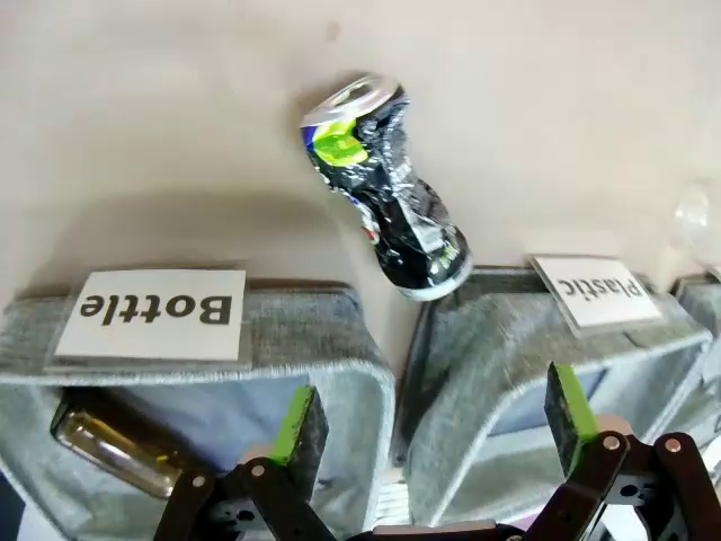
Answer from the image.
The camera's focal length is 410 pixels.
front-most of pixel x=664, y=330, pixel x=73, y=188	pixel x=73, y=188
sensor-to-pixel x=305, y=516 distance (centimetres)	8
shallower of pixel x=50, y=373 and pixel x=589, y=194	pixel x=50, y=373
